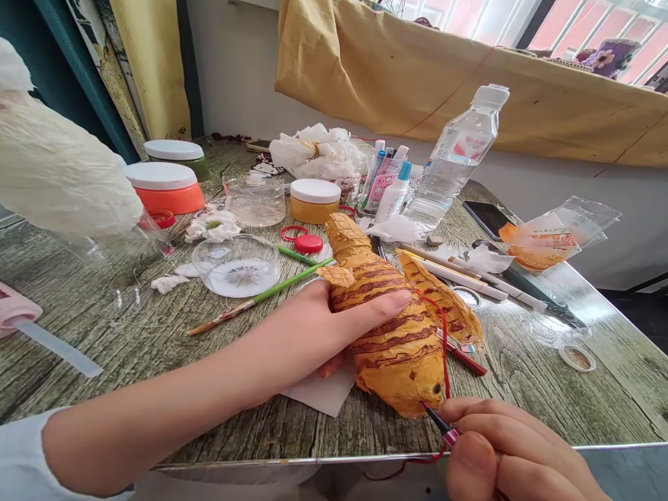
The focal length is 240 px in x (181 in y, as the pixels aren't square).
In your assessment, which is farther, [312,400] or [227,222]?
[227,222]

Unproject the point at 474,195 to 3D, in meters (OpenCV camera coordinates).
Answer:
(0.328, -0.171, 0.535)

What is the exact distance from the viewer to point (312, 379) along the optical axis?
0.554 ft

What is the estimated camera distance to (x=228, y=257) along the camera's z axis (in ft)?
0.889

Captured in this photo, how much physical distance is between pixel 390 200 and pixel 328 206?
3.29 inches

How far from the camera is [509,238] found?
0.975ft

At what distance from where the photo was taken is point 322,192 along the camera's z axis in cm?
32.4

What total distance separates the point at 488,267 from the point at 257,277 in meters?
0.262

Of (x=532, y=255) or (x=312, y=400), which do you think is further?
(x=532, y=255)

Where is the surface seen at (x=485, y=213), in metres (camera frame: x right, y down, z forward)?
(0.291, -0.096, 0.437)

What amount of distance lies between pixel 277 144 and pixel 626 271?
1.705 metres

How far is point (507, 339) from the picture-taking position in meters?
0.210

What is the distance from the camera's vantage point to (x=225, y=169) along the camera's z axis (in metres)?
0.458

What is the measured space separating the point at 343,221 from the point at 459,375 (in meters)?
0.190

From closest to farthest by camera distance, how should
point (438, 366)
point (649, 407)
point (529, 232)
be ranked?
point (438, 366)
point (649, 407)
point (529, 232)

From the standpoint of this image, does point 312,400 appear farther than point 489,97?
No

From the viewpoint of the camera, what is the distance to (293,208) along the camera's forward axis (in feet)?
1.114

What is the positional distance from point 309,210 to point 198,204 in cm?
13.5

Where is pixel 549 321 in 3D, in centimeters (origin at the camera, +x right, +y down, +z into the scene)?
(23.4, 10.2, 22.9)

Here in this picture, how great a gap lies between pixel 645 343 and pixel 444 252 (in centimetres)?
25.7

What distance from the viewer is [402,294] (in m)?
0.146

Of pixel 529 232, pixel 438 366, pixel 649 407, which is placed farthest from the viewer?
pixel 529 232

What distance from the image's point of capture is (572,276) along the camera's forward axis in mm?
312
